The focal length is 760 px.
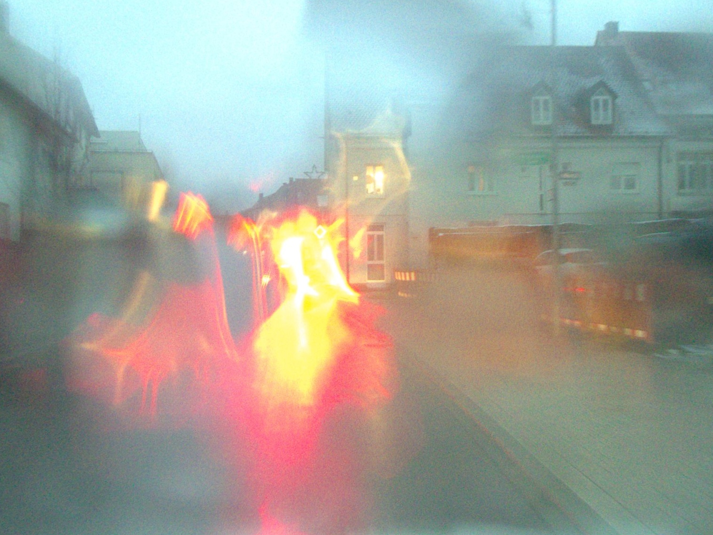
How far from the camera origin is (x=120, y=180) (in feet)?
237

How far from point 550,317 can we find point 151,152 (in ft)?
207

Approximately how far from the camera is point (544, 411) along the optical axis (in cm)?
741

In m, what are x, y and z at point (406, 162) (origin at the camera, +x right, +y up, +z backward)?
(2.32, 4.65, -35.16)

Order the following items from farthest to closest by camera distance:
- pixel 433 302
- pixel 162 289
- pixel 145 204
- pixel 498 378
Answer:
pixel 145 204 > pixel 162 289 > pixel 433 302 > pixel 498 378

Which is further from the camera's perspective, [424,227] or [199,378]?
[424,227]

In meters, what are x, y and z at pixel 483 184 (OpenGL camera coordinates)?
(5.94, 3.71, -35.55)

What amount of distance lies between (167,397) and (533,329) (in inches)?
367

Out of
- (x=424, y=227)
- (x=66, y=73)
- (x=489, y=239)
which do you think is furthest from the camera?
(x=424, y=227)

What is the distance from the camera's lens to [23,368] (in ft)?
37.3

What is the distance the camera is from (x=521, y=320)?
16751 millimetres

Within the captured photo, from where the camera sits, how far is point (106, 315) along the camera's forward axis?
22.0 metres

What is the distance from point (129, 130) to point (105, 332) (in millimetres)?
56782

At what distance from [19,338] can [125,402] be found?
241 inches

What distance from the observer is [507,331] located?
15.4m

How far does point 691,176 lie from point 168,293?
28.2 meters

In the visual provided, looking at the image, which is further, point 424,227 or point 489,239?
point 424,227

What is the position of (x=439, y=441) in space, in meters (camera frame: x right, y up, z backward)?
(0.69, -1.38, -6.35)

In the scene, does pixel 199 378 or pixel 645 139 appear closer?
pixel 199 378

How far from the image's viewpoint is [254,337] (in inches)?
894

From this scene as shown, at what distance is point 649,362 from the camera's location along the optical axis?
1165 cm

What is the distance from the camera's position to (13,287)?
1263 centimetres

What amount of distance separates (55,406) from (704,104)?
3771 cm
